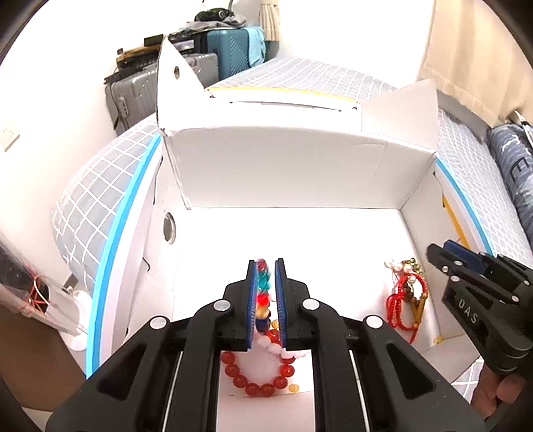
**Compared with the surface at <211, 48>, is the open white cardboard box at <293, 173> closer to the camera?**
Yes

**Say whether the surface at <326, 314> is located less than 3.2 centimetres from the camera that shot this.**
No

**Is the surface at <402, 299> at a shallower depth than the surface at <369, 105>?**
Yes

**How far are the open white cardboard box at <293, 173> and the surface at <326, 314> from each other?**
Around 17.8 centimetres

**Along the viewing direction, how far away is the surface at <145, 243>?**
Around 14.0 centimetres

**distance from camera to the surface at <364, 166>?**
Around 21.5 centimetres

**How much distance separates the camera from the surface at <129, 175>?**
Around 29.4 centimetres

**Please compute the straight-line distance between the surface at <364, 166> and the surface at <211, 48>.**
Around 90.8 centimetres

